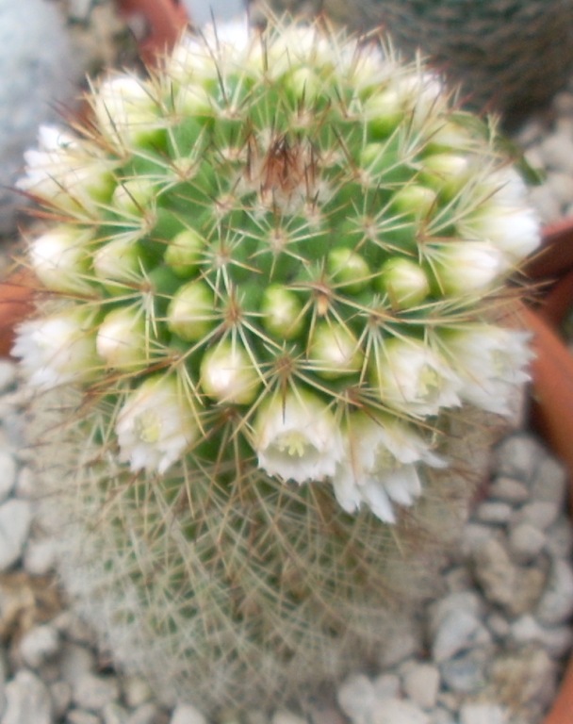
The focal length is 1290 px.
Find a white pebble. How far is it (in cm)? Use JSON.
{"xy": [94, 691], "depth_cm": 21.8}
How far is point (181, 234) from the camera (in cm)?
16.2
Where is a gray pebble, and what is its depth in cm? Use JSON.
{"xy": [457, 634], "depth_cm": 22.1}
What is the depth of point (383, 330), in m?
0.161
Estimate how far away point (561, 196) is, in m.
0.275
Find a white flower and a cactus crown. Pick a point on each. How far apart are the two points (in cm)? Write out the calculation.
White flower: pixel (381, 466), depth ~ 16.2 cm
Cactus crown: pixel (264, 346), depth ~ 15.9 cm
Gap across the image ~ 2.1 cm
Depth gap = 16.2 - 15.9 = 0.3 cm
Straight-line distance = sqrt(gap across the image**2 + depth gap**2) = sqrt(2.1**2 + 0.3**2) = 2.1 cm
